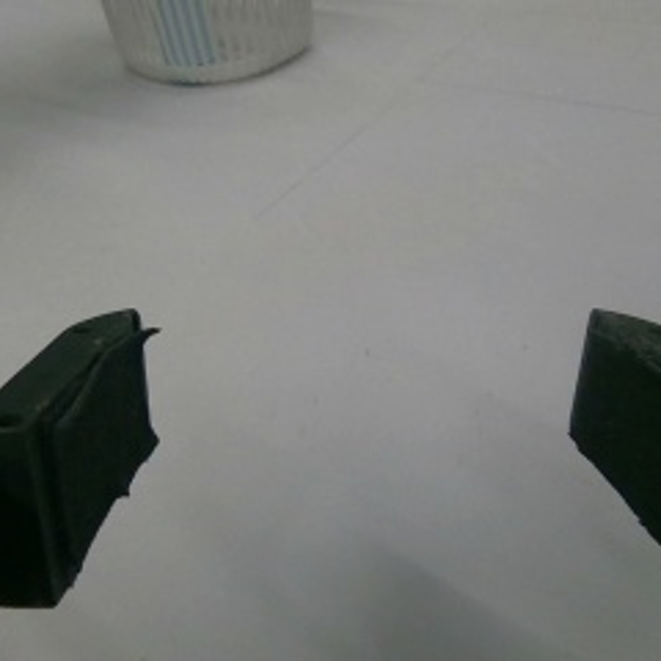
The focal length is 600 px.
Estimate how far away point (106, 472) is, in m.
0.084
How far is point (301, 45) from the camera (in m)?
0.343
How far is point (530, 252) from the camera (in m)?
0.202
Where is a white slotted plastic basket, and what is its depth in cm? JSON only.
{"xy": [194, 42], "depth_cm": 31.3}
